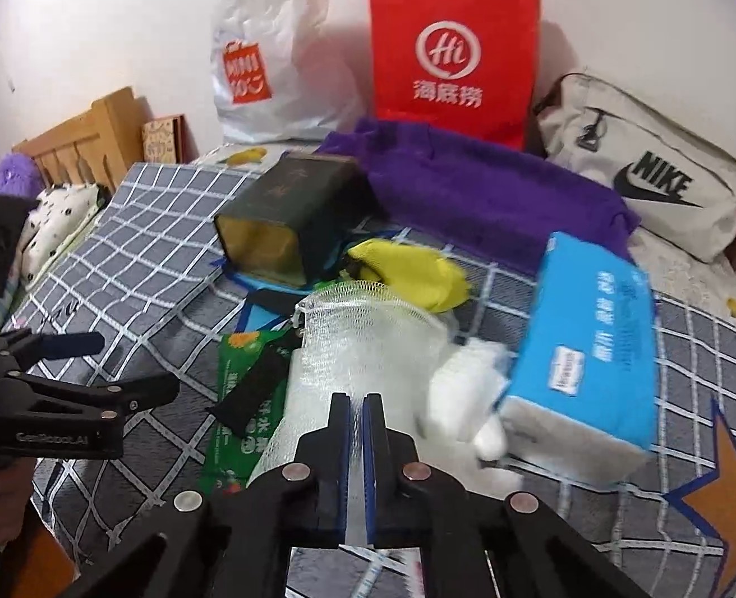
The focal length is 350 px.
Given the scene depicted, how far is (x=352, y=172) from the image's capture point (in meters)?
0.29

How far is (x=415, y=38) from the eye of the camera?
1.212 ft

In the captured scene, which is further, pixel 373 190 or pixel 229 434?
pixel 373 190

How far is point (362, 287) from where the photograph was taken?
17.1 centimetres

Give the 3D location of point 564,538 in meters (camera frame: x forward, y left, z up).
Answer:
(0.050, -0.042, -0.049)

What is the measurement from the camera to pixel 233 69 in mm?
399

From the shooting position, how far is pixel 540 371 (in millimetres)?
148

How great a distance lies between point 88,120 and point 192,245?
0.88m

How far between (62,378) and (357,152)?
397mm

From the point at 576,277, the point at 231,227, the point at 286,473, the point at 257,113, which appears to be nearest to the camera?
the point at 286,473

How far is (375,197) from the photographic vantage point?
31.7 cm

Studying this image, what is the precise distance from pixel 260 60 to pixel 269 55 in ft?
0.05

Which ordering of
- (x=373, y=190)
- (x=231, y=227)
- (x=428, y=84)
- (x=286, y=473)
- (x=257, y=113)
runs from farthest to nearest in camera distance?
(x=257, y=113) > (x=428, y=84) > (x=373, y=190) > (x=231, y=227) > (x=286, y=473)

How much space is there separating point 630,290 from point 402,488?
0.20 meters

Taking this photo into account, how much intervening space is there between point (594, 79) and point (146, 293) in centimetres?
58.4

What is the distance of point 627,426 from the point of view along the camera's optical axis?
0.12 m

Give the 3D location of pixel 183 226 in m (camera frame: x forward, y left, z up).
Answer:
(0.341, 0.204, 0.083)

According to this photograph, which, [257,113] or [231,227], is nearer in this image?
[231,227]

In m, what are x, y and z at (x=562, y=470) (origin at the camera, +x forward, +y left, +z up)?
(0.154, -0.110, -0.094)

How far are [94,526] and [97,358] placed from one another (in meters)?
0.14

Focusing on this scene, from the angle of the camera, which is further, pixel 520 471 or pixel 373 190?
pixel 373 190

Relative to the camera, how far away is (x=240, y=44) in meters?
0.36

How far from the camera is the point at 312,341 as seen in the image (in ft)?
0.52
